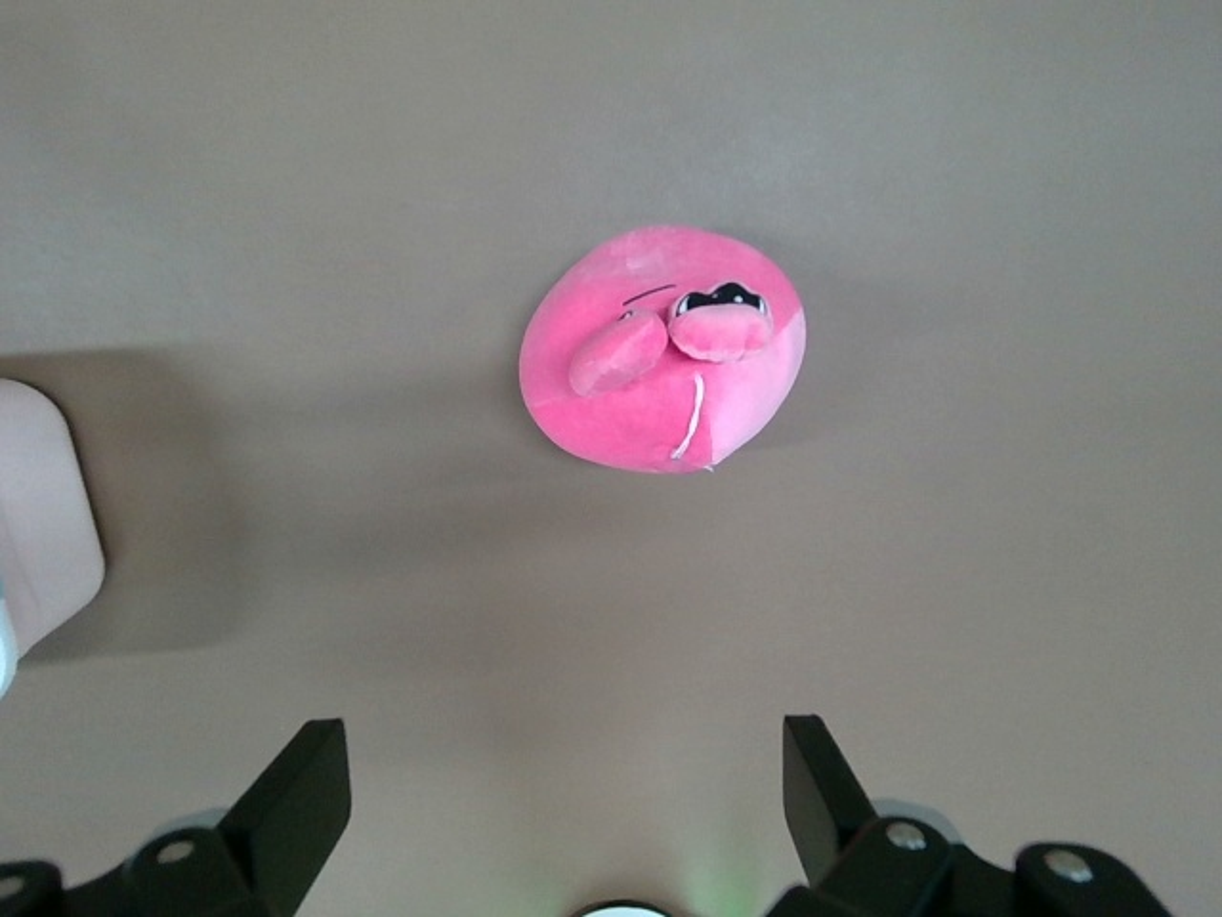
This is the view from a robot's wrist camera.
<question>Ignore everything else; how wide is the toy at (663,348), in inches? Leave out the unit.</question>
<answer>6.7</answer>
